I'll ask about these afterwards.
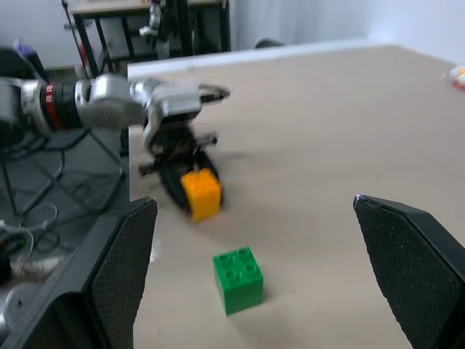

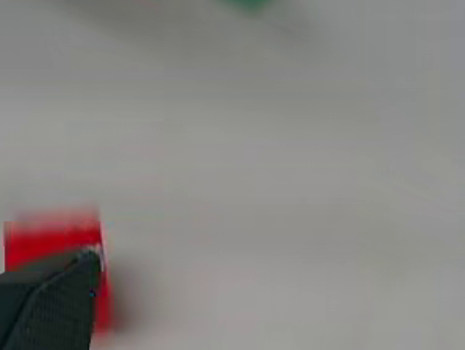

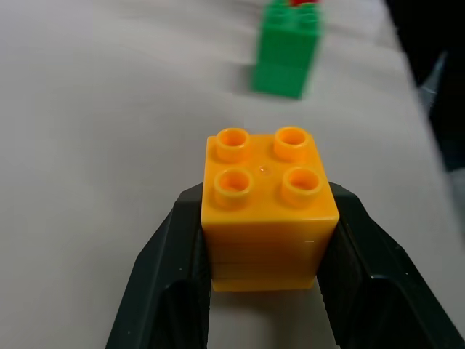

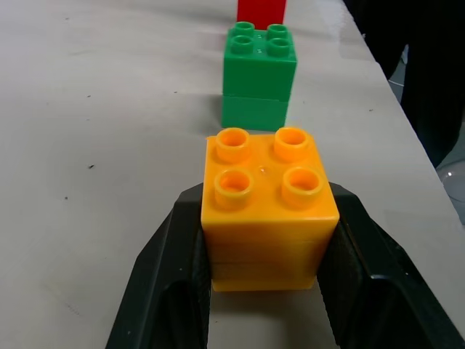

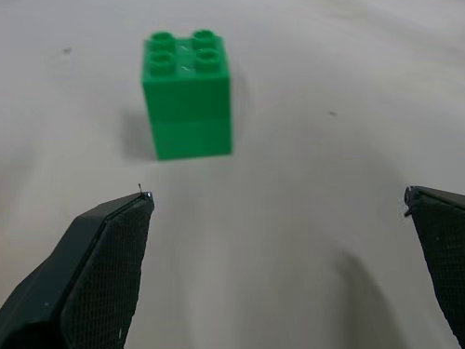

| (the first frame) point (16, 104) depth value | 32.4 cm |
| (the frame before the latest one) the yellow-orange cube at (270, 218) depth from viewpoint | 6.6 cm |
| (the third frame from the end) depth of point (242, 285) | 7.9 cm |
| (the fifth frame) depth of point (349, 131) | 16.1 cm |
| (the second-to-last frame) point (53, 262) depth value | 8.8 cm |
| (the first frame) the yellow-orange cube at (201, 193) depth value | 28.8 cm |
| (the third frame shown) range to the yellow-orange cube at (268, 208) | 6.7 cm |
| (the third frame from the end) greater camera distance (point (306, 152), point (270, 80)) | point (270, 80) |
